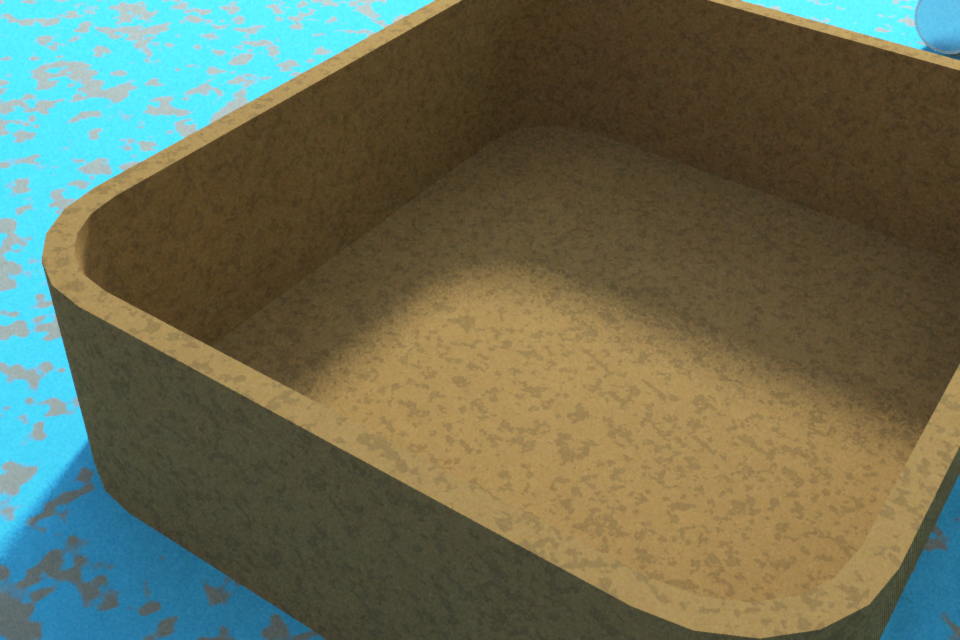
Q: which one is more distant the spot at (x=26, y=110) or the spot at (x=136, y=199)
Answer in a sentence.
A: Measured from the camera, the farther of the spot at (x=26, y=110) and the spot at (x=136, y=199) is the spot at (x=26, y=110).
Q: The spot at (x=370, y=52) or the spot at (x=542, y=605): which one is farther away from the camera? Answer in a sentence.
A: Of the pair the spot at (x=370, y=52) and the spot at (x=542, y=605), the one farther out is the spot at (x=370, y=52).
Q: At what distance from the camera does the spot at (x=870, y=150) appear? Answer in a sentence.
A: The camera sees the spot at (x=870, y=150) at a depth of 39.0 cm.
